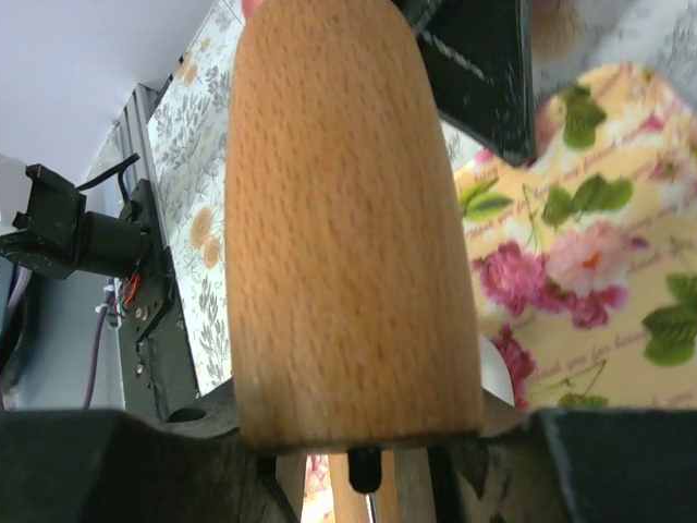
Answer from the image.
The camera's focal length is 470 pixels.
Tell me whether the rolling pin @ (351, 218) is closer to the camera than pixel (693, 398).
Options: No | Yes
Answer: Yes
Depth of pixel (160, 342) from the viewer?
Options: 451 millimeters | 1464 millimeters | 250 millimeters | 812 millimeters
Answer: 451 millimeters
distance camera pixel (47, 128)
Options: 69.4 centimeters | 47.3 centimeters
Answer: 69.4 centimeters
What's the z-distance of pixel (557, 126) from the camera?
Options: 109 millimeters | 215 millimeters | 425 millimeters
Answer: 215 millimeters
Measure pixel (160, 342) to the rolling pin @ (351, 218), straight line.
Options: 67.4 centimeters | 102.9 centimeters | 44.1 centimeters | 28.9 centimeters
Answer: 44.1 centimeters
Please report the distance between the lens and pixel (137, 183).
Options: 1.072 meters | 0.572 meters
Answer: 0.572 meters
